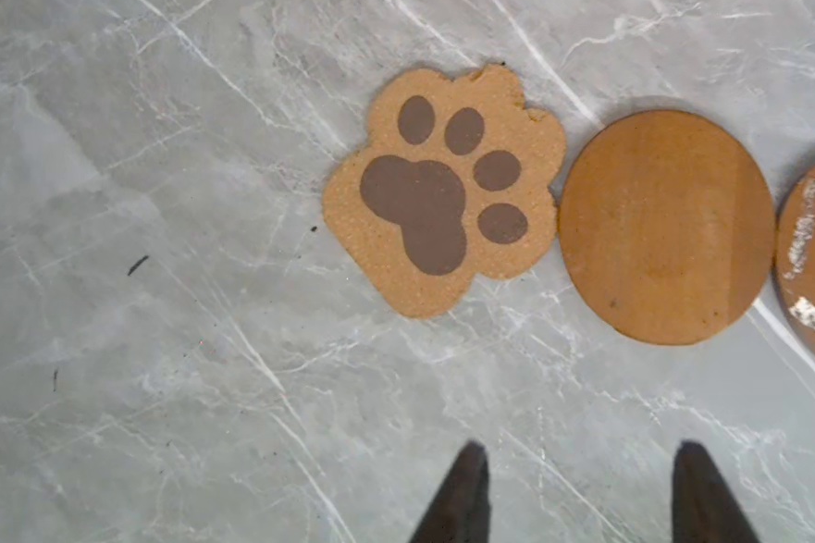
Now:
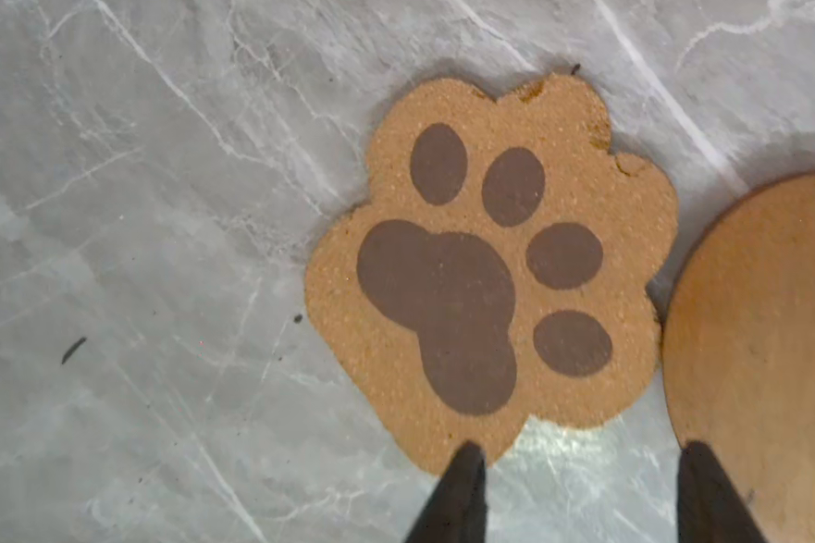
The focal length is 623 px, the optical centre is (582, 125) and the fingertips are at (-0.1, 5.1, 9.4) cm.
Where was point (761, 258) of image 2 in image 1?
[615, 161]
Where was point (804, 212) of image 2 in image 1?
[637, 134]
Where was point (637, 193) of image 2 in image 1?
[541, 131]
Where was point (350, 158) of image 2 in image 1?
[355, 123]
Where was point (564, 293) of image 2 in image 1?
[497, 193]
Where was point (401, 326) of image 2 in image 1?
[389, 222]
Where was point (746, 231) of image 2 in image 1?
[605, 147]
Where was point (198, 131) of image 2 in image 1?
[246, 111]
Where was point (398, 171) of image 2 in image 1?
[389, 125]
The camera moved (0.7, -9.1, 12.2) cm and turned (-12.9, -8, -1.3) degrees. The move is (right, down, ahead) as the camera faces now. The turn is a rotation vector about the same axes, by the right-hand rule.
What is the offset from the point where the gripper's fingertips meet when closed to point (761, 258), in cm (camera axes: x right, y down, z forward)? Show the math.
In image 1: (615, 161)
Lens distortion: small
With the camera's turn undone = (615, 161) rotated by (12.9, 8, 1.3) degrees = (706, 21)
Disparity in y = 21 - 258 = -237 px
Pixels from centre = 21 - 125 = -104 px
Depth = (focal length * move down - pixels from centre * move ahead) / disparity = (623 * (-9.1) - (-104) * 12.2) / (-237) = (-5669.3 - (-1268.8)) / (-237) = -4400.5 / (-237) = 18.6 cm
Right of the camera ~ 5.4 cm
Down from the camera ~ 3.7 cm
Offset = (right, down, depth) - fingertips = (5.4, 3.7, 18.6) - (-0.1, 5.1, 9.4) = (5.5, -1.4, 9.2) cm
If I closed now, would that point be between the fingertips? no
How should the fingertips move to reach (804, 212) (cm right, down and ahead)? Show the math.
In image 1: (637, 134)
Lens distortion: small
With the camera's turn undone = (637, 134) rotated by (12.9, 8, 1.3) degrees = (730, -8)
Disparity in y = -8 - 212 = -220 px
Pixels from centre = -8 - 125 = -133 px
Depth = (focal length * move down - pixels from centre * move ahead) / disparity = (623 * (-9.1) - (-133) * 12.2) / (-220) = (-5669.3 - (-1622.6)) / (-220) = -4046.7 / (-220) = 18.4 cm
Right of the camera ~ 6.6 cm
Down from the camera ~ 2.4 cm
Offset = (right, down, depth) - fingertips = (6.6, 2.4, 18.4) - (-0.1, 5.1, 9.4) = (6.7, -2.7, 9.0) cm
If I closed now, would that point be between the fingertips? no
